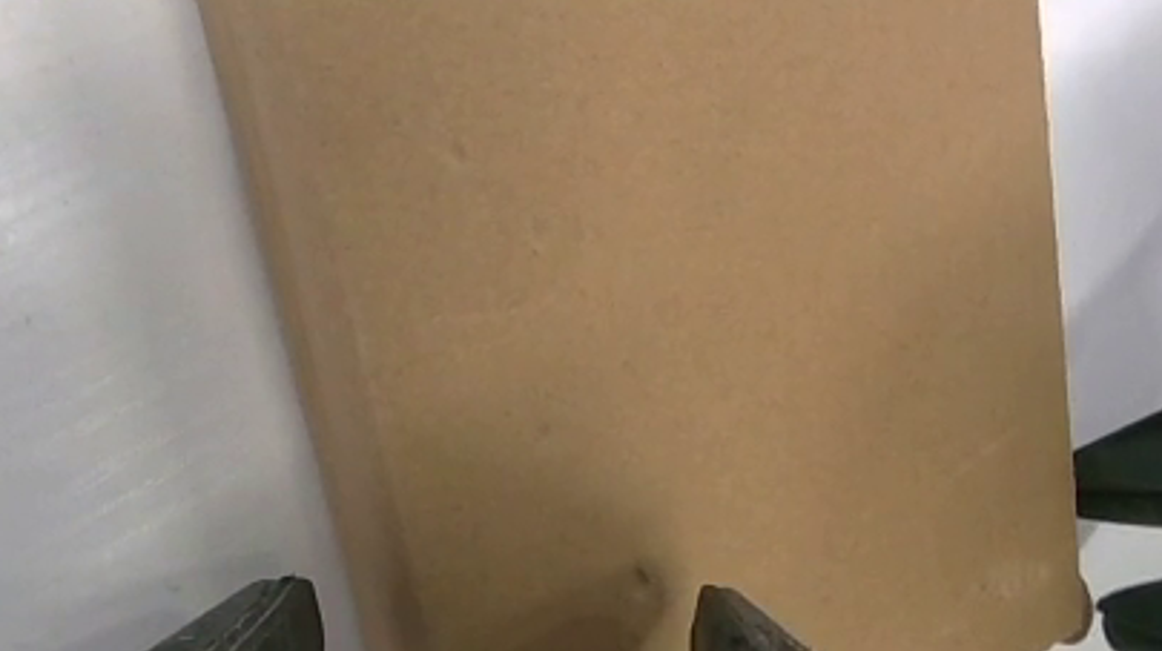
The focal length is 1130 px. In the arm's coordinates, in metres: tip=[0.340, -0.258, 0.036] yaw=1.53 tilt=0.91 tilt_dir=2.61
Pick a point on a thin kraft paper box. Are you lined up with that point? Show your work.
Thin kraft paper box: pixel (635, 81)
Going straight down, the gripper lands at: (493, 592)
Offset right in the picture ≈ 0.018 m
Offset up in the picture ≈ 0.068 m
Picture right, in the arm's axes = (cos(yaw), sin(yaw)) = (cos(1.53), sin(1.53)) = (0.041, 0.999)
Picture up, in the arm's axes = (-sin(yaw), cos(yaw)) = (-0.999, 0.041)
Move = offset right × picture right + offset up × picture up = 0.018 × (0.041, 0.999) + 0.068 × (-0.999, 0.041) = (-0.067, 0.021) m
New position = tip + move = (0.340, -0.258) + (-0.067, 0.021) = (0.273, -0.237) m
Length of the move = √((-0.067)² + 0.021²) = 0.070 m
Lined up (within 0.02 m)? 0.070 ≥ 0.02, so no
